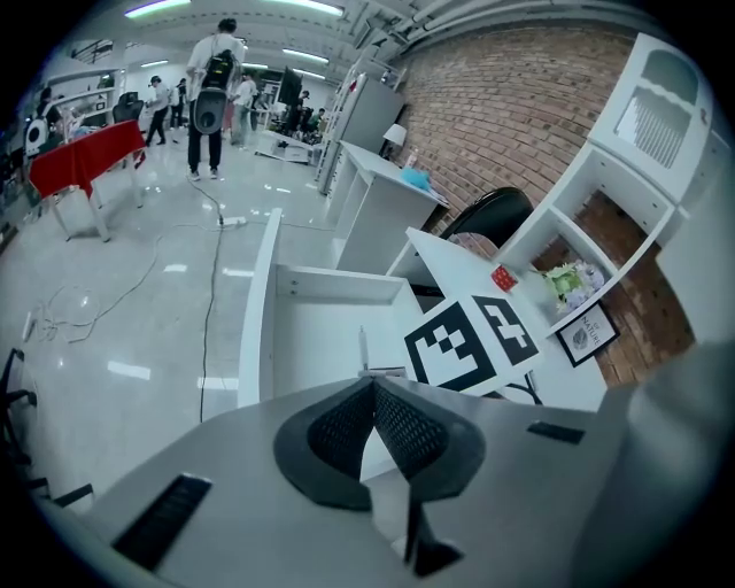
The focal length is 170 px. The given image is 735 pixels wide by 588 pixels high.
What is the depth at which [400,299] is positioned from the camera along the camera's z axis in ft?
1.430

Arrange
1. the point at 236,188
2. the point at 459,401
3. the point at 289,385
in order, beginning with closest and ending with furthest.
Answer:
1. the point at 459,401
2. the point at 289,385
3. the point at 236,188

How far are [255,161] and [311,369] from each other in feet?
10.939

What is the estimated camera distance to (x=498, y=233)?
0.493m

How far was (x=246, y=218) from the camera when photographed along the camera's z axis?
4.031ft

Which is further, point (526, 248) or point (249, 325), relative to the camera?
point (526, 248)

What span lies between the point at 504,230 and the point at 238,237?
1.548m

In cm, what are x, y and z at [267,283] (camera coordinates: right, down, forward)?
(-10.0, -0.7, 15.5)

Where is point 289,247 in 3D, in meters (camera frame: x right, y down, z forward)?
(-0.607, -0.329, 1.242)

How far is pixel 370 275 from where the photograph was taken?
0.388 meters

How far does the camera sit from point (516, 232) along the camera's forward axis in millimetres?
428

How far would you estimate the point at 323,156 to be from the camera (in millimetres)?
2093

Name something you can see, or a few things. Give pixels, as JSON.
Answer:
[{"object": "pen", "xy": [362, 343]}]

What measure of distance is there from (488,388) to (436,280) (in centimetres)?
21.6

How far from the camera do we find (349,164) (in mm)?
1333

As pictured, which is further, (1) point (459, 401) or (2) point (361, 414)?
(2) point (361, 414)

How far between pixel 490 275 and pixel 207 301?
1.226 m

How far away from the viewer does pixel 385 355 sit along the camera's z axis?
365 millimetres
